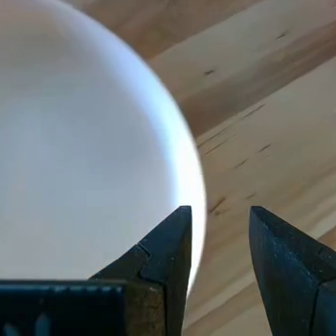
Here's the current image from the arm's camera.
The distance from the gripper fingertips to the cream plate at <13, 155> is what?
approximately 3.9 in
